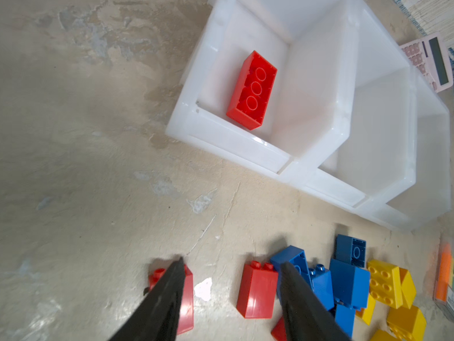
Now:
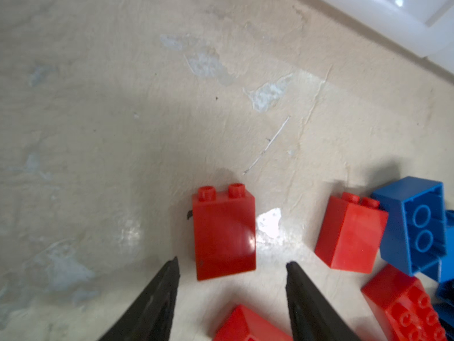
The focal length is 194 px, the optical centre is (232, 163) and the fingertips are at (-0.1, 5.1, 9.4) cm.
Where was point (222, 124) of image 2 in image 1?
[172, 223]
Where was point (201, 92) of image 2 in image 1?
[159, 204]
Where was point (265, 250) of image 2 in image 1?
[201, 312]
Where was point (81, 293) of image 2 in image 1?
out of view
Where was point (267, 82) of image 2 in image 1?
[202, 195]
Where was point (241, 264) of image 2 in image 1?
[182, 326]
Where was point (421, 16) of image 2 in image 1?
[274, 170]
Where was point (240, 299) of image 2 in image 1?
out of view
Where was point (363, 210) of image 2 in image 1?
[263, 273]
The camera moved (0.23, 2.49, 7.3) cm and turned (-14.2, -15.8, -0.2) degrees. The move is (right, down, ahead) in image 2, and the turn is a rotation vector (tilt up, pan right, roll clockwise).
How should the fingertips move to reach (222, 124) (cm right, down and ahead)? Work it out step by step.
Same point in image 1: (172, 223)
Lens distortion: small, but non-square pixels can throw off triangulation
Depth ≈ 10.7 cm
Right of the camera ≈ -0.6 cm
Down from the camera ≈ -2.0 cm
From the fingertips = (right, down, depth) − fingertips = (-0.6, -2.0, 10.7) − (-0.1, 5.1, 9.4) = (-0.5, -7.1, 1.3) cm
Between the fingers? no
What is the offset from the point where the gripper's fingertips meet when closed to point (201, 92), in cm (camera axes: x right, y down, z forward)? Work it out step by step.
Same point in image 1: (159, 204)
Lens distortion: small, but non-square pixels can throw off triangulation
Depth ≈ 10.3 cm
Right of the camera ≈ -1.6 cm
Down from the camera ≈ -3.5 cm
From the fingertips = (right, down, depth) − fingertips = (-1.6, -3.5, 10.3) − (-0.1, 5.1, 9.4) = (-1.5, -8.6, 0.9) cm
Between the fingers? no
